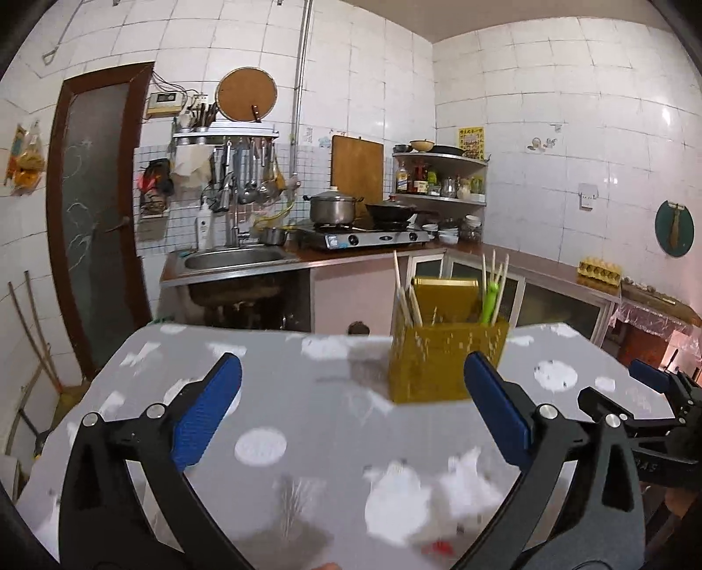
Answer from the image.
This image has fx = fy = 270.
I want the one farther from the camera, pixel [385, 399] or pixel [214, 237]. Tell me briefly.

Looks like pixel [214, 237].

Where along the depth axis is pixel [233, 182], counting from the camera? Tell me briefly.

The depth is 125 centimeters.

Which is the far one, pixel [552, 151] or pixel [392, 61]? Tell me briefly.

My answer is pixel [392, 61].

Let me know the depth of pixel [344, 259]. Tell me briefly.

Depth: 120 centimeters.

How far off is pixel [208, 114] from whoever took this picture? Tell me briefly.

Close to 111 centimeters.

